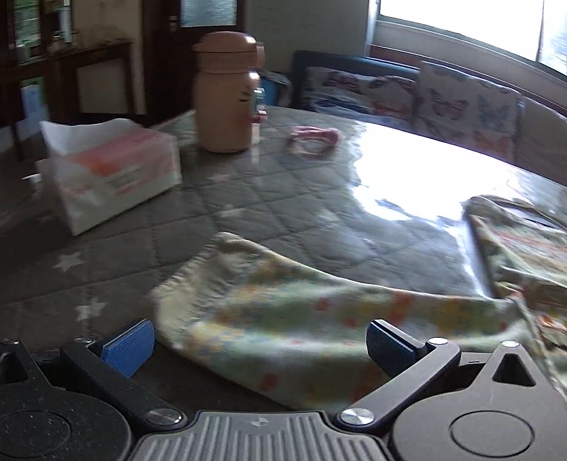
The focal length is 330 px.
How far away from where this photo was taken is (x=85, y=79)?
2.296m

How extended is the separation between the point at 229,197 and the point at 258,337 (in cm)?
17.1

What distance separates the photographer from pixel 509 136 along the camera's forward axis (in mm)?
1457

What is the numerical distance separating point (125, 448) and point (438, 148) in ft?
1.950

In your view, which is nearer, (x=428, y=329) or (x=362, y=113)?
(x=428, y=329)

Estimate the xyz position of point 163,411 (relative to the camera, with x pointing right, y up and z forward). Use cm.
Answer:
(-2.5, -3.8, 5.9)

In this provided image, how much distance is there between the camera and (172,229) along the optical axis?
0.267 metres

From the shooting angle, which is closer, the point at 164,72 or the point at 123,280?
the point at 123,280

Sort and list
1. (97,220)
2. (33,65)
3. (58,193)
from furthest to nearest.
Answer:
1. (33,65)
2. (97,220)
3. (58,193)

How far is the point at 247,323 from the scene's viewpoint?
18.9cm

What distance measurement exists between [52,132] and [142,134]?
0.088 m

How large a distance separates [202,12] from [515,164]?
2.435m

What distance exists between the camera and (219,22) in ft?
7.063

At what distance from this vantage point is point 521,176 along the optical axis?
48.4 cm

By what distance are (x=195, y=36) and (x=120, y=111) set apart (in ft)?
2.926

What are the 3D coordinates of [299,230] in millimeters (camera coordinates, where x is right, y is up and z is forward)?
(13, 0, 280)

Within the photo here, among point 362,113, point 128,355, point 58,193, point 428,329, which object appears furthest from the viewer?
point 362,113

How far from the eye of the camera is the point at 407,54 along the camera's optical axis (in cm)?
179.7

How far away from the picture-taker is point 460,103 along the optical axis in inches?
58.88

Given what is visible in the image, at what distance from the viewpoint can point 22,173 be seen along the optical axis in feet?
6.074

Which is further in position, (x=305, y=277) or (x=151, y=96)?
(x=151, y=96)

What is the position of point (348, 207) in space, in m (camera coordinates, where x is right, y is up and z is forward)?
(0.063, 0.022, 0.320)

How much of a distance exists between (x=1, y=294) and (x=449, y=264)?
36.6cm
